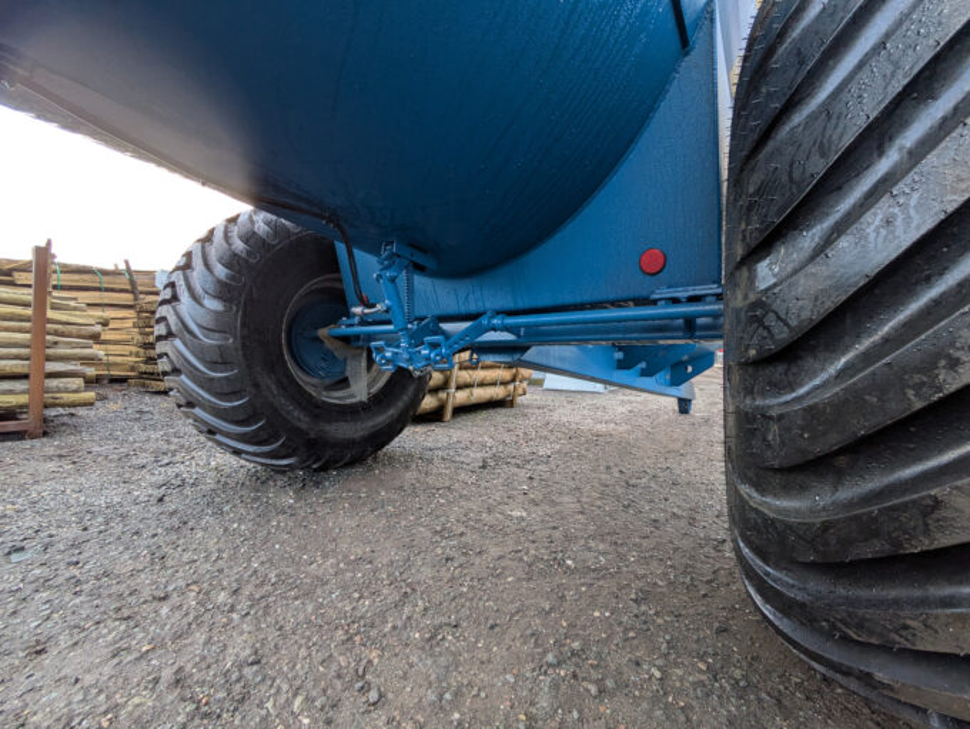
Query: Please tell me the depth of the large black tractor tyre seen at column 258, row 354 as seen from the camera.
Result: About 240.3 cm.
